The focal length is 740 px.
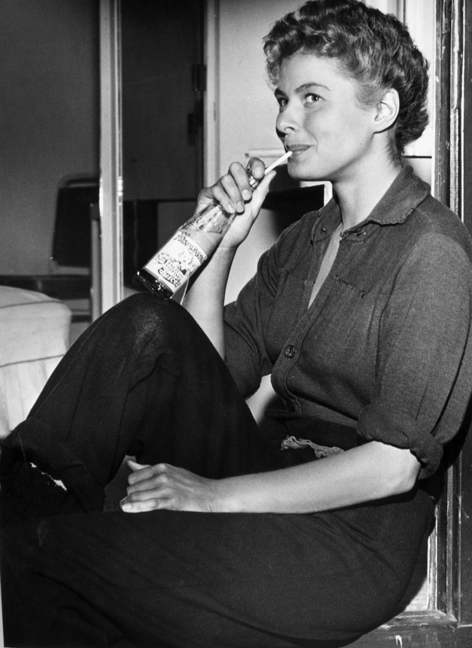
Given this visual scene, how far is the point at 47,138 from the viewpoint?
227 centimetres

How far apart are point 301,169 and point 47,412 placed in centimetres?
49

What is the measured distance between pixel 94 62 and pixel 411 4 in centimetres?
100

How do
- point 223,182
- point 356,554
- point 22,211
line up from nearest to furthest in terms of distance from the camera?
point 356,554
point 223,182
point 22,211

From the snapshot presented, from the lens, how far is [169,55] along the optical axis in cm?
154

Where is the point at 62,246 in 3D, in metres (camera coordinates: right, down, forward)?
(-0.52, -0.23, 2.22)

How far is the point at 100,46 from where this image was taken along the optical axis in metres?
1.68

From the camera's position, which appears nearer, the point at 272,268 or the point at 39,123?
the point at 272,268

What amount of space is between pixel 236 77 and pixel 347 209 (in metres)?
0.46

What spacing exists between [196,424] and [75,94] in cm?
134

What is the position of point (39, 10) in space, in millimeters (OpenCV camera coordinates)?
(-620, -989, 2340)

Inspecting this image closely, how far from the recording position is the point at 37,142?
216cm

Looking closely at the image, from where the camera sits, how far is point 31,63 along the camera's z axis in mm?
2127

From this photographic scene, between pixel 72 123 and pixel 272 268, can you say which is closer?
pixel 272 268

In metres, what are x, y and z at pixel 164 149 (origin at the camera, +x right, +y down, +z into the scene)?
(-0.22, -0.55, 2.35)

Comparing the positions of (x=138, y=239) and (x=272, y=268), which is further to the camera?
(x=138, y=239)

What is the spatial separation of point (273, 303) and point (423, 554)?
0.48 meters

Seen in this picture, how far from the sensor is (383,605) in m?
0.96

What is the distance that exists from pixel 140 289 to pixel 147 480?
4.14 ft

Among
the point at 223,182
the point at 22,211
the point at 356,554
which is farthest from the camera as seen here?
the point at 22,211

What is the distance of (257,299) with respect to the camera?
1.25 m

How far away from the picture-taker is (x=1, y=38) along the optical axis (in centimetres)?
240

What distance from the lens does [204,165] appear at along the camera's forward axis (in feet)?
5.30
